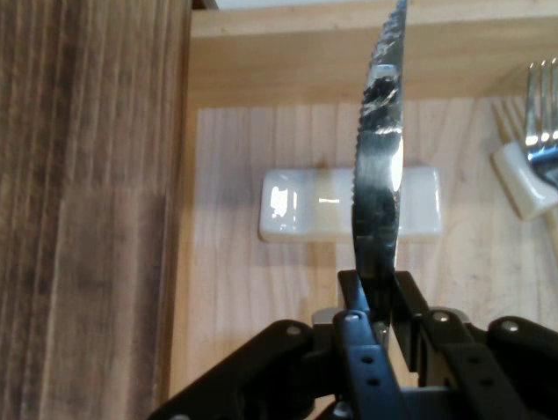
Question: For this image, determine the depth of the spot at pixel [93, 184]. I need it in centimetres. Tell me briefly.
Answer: About 23.6 cm from the camera.

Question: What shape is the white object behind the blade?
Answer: It is a rectangular block with rounded corners.

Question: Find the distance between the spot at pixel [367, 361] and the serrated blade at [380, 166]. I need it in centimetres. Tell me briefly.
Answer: It's about 6.4 cm.

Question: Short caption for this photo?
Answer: Robot gripper holding a knife

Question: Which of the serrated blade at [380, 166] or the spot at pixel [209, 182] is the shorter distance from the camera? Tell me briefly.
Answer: The serrated blade at [380, 166] is closer to the camera.

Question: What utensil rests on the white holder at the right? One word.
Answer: Fork

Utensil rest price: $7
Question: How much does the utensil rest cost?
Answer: 7 dollars

